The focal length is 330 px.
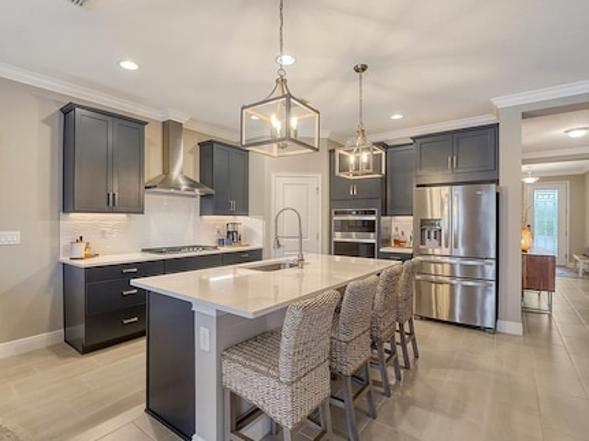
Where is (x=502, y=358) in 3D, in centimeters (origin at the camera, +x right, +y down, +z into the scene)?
(197, 132, 327)

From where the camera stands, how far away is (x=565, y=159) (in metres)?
6.72

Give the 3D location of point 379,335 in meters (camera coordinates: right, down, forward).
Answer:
(0.60, 0.83, 2.42)

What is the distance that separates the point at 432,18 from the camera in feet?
7.83

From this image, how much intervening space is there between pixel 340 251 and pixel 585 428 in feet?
11.8

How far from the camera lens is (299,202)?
218 inches

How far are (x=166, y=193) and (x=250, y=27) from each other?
2632 millimetres

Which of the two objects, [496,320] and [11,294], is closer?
[11,294]

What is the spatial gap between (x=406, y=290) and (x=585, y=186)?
8888mm

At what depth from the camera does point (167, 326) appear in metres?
2.02

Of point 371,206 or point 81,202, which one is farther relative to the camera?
point 371,206

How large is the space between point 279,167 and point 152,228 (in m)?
2.26

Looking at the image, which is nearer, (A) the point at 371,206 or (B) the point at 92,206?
(B) the point at 92,206

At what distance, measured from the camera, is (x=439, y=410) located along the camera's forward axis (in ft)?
7.70

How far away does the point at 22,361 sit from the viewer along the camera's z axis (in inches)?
115

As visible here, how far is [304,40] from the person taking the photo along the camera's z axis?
2.64m

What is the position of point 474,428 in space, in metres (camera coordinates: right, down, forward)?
(1.14, 1.32, 2.16)

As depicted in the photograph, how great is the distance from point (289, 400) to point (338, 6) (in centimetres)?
238

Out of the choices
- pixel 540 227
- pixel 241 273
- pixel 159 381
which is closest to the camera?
pixel 159 381

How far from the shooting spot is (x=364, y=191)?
5.27m

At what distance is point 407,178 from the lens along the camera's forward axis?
5082mm

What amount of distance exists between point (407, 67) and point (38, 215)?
388 centimetres

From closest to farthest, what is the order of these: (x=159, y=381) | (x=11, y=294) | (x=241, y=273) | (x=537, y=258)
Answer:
(x=159, y=381) < (x=241, y=273) < (x=11, y=294) < (x=537, y=258)
